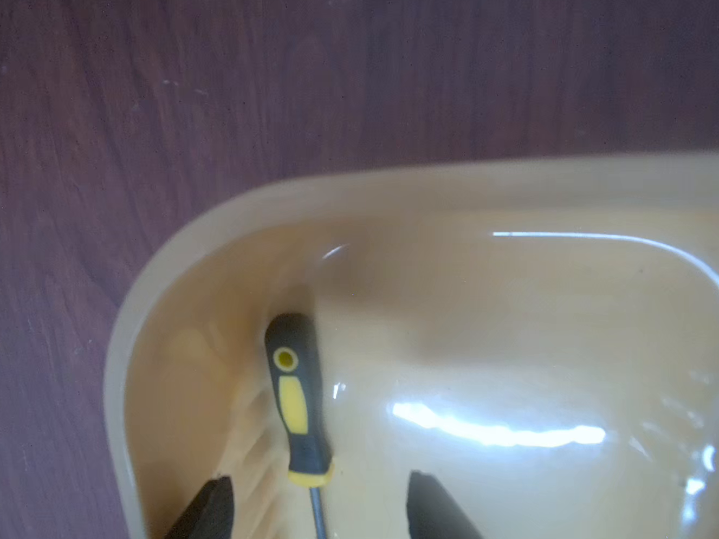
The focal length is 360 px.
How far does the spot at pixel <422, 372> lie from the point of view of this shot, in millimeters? About 127 mm
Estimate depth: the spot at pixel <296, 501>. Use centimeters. About 14.5 cm
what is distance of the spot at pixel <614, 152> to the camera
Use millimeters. About 104 mm
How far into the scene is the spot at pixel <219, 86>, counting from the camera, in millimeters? About 116 mm
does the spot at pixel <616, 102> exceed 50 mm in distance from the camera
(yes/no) Yes
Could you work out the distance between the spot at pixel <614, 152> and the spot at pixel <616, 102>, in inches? About 0.5 in
